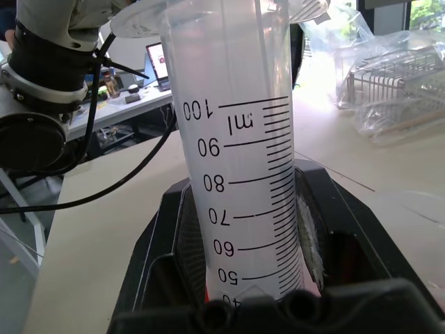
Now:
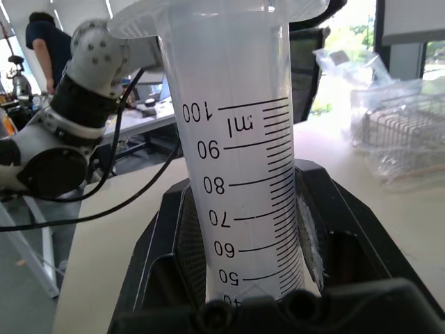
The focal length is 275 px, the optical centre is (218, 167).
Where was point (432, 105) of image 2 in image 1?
[416, 58]
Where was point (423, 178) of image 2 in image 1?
[409, 130]
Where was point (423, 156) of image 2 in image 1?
[409, 108]
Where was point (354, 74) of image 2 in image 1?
[336, 33]
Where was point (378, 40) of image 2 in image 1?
[361, 4]
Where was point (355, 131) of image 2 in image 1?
[340, 91]
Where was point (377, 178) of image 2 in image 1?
[363, 134]
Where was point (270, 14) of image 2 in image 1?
moved
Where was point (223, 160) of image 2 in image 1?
moved
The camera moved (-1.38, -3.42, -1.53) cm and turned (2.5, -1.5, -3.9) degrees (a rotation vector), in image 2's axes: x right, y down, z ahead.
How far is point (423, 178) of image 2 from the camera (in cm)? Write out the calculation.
In image 1: (409, 130)
Lens distortion: small
Corrected for the turn = (409, 130) rotated by (-2.5, 1.5, 3.9) degrees = (421, 155)
Shift in y = 155 - 178 = -23 px
Pixels from centre = 155 - 167 = -12 px
Depth = (focal length × move down - pixels from centre × move ahead) / shift = (275 × (-3.42) - (-12) × (-1.53)) / (-23) = (-940.5 - 18.36) / (-23) = -958.86 / (-23) = 41.7 cm
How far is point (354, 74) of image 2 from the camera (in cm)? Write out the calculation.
In image 1: (336, 33)
Lens distortion: small
Corrected for the turn = (336, 33) rotated by (-2.5, 1.5, 3.9) degrees = (351, 54)
Shift in y = 54 - 74 = -20 px
Pixels from centre = 54 - 167 = -113 px
Depth = (focal length × move down - pixels from centre × move ahead) / shift = (275 × (-3.42) - (-113) × (-1.53)) / (-20) = (-940.5 - 172.89) / (-20) = -1113.39 / (-20) = 55.7 cm
